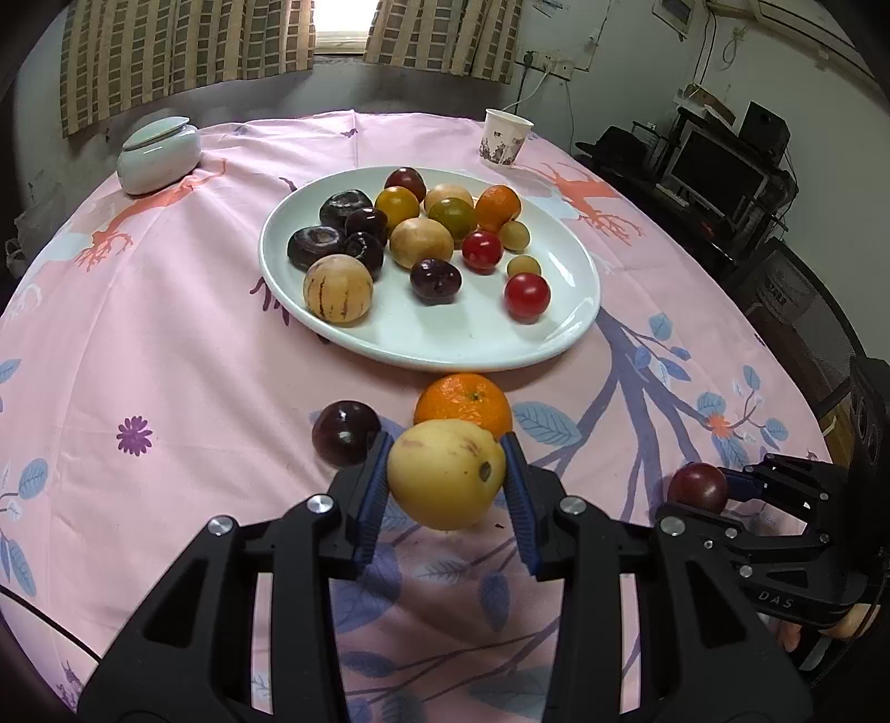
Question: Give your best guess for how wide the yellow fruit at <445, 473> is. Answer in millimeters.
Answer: Around 35 mm across.

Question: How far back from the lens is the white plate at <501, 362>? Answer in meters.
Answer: Approximately 0.168 m.

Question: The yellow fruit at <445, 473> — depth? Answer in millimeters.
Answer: That's 91 mm.

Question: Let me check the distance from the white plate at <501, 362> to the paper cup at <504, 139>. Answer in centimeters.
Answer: About 39.5 cm.

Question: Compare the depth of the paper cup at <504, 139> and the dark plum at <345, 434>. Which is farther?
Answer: The paper cup is deeper.

